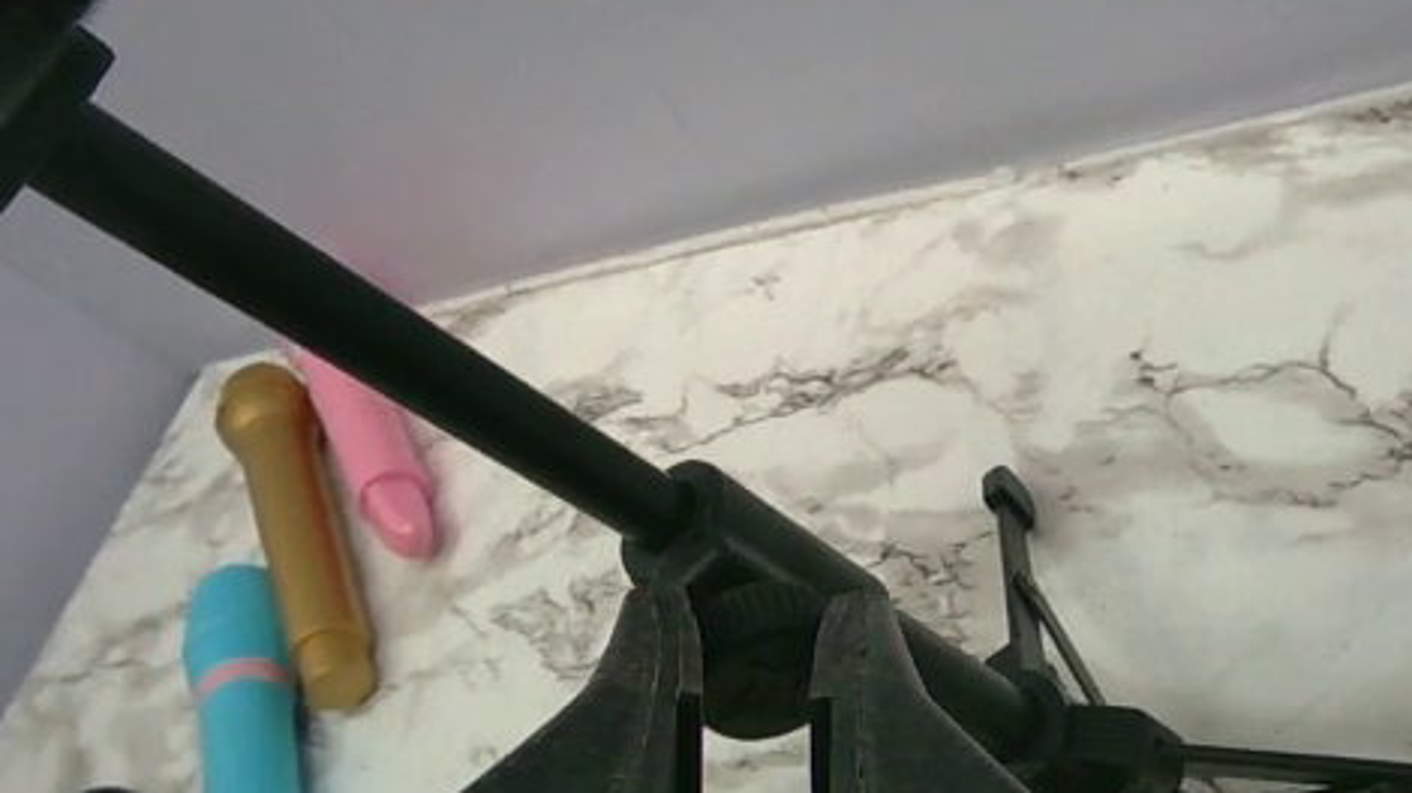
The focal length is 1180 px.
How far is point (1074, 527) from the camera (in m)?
0.322
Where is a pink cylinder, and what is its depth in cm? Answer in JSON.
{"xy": [368, 467], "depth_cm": 50.0}
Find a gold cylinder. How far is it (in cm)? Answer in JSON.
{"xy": [307, 542], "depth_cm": 50.3}
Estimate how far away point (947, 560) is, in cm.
34.1
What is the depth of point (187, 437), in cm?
71.5
